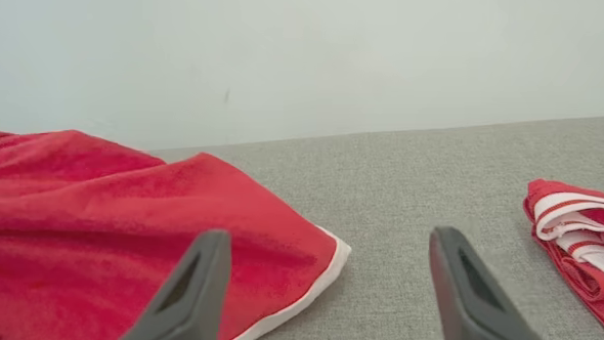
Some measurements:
From the camera's point of view, is point [274, 265] or point [347, 93] farther away?
Answer:
point [347, 93]
Where along the depth axis is point [338, 24], counting from the camera? Roughly is fine.
Answer:
approx. 57 centimeters
Which of point [407, 122] and point [30, 288] is at the greater distance from the camera?
Answer:
point [407, 122]
Tell me the distance between the camera and point [290, 282]. Roughly is fine.
Answer:
approx. 22 centimeters
What's the distance from my viewpoint to point [480, 286]? Roughly is fine.
Answer:
approx. 9 centimeters
